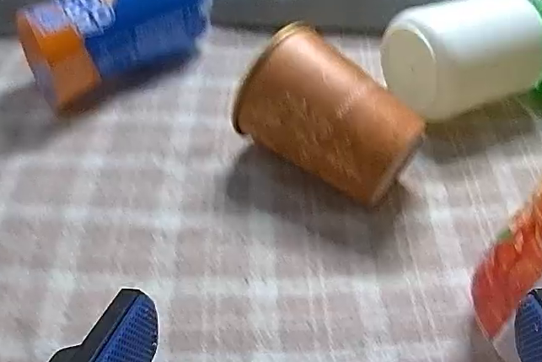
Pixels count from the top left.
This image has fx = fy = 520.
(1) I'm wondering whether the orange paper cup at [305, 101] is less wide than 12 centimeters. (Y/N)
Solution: Y
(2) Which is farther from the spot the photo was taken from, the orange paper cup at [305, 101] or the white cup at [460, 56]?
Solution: The white cup
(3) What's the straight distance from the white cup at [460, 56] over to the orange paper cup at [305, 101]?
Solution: 99 millimeters
